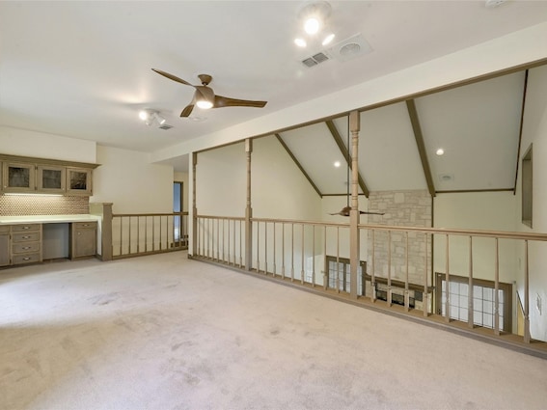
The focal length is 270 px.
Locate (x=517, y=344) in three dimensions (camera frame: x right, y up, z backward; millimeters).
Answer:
(1985, -1143, -2310)

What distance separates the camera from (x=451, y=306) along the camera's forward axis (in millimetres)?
7105

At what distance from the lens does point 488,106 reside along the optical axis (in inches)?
163

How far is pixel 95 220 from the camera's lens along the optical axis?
568 centimetres

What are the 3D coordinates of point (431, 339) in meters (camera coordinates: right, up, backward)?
(1.40, -1.19, -2.48)

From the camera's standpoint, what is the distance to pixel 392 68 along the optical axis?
2924mm

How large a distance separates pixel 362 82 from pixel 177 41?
6.88 ft

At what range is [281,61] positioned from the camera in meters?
2.71

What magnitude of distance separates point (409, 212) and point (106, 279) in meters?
6.61

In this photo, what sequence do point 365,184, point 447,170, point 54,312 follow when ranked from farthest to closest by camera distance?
point 365,184 > point 447,170 > point 54,312

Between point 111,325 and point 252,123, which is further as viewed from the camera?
point 252,123

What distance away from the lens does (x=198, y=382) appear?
5.89ft

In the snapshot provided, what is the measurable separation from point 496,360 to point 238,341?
202cm

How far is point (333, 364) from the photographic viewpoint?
6.69ft

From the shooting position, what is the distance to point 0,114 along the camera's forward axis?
3.97 meters

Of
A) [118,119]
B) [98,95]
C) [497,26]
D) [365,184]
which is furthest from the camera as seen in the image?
[365,184]

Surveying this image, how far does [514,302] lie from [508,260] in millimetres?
873

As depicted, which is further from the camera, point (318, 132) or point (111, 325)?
point (318, 132)

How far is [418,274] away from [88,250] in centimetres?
759

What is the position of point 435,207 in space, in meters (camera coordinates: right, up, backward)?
(3.85, -0.07, -6.67)

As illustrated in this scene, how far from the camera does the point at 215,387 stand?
5.75 feet

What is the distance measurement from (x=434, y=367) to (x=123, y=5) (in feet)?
11.3

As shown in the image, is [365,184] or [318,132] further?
[365,184]
